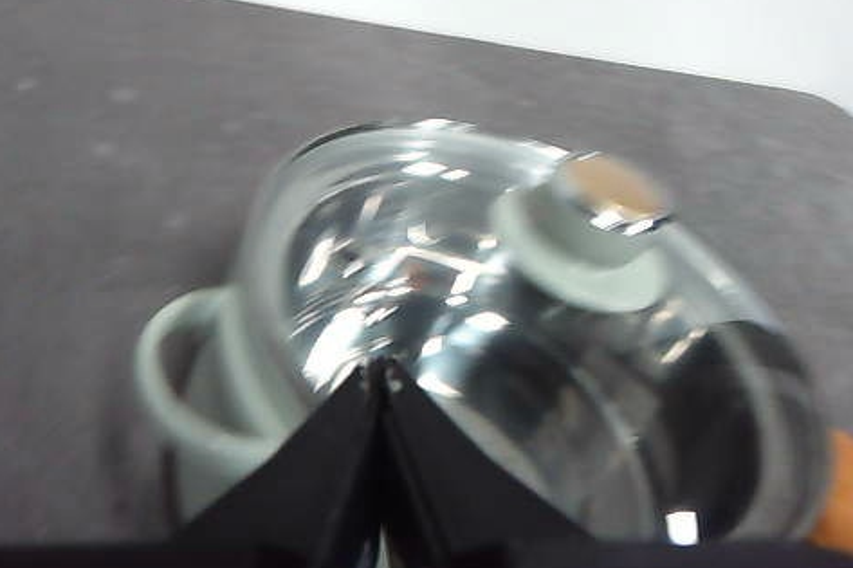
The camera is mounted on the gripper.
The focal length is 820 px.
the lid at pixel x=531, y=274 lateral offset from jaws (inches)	2 right
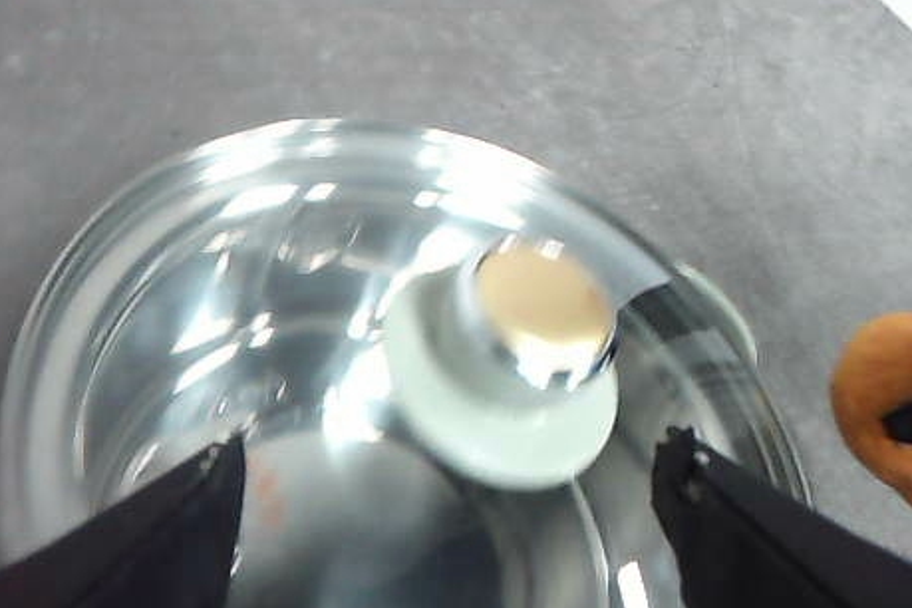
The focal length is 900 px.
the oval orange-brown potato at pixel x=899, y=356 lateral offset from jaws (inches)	6 right
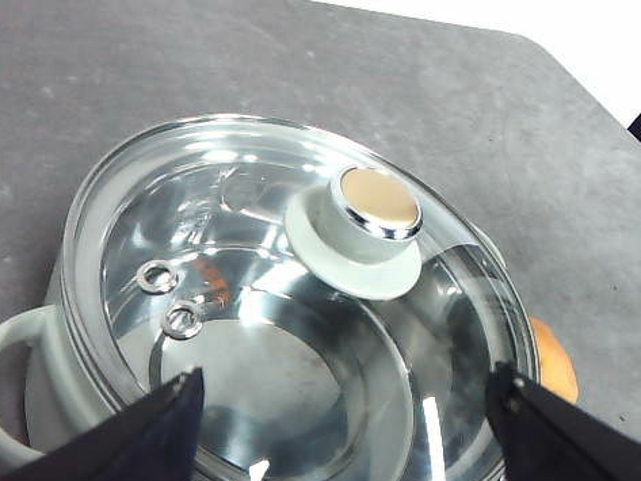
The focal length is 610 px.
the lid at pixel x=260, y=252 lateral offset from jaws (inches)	2 left
